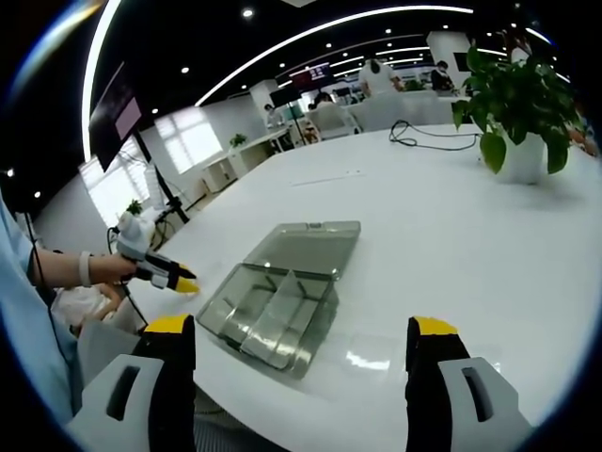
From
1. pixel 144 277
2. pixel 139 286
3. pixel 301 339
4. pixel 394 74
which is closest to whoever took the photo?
pixel 301 339

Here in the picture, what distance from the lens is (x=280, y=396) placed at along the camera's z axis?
6.05 inches

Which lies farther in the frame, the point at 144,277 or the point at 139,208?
the point at 139,208

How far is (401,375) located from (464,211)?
27.9 cm

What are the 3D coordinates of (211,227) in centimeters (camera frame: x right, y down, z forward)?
(-30.1, -1.0, 61.7)

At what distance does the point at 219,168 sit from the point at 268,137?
171.2cm

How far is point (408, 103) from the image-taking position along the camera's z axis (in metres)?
0.812

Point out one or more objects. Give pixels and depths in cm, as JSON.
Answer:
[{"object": "box", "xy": [230, 305], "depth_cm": 27.7}]

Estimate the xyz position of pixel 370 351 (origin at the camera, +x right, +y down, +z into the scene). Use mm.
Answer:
(70, 123, 167)

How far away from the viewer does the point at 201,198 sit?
4.576m

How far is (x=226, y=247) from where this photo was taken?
46.3 cm

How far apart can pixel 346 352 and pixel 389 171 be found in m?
0.447

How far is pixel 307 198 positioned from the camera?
51.6 cm

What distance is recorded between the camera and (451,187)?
0.321 meters

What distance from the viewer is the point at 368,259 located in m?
0.273

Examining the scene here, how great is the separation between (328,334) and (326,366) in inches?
1.56

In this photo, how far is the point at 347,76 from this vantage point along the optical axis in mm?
4613

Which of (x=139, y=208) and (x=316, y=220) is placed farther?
(x=139, y=208)
